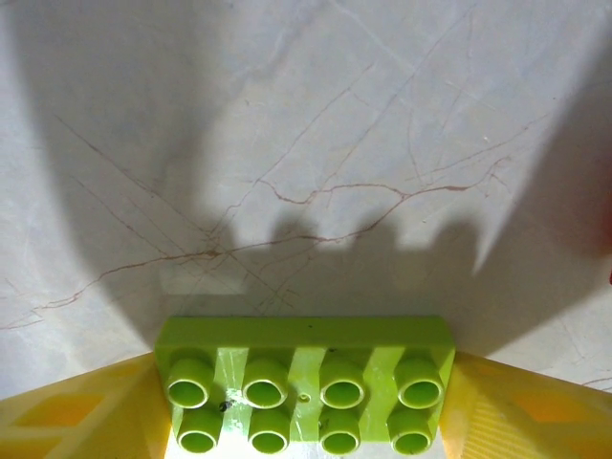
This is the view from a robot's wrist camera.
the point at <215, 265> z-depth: 8.0 cm
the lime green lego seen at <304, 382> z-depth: 8.5 cm
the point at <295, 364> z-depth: 8.2 cm
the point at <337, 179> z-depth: 7.1 cm
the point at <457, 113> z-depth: 6.5 cm
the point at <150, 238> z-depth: 7.7 cm
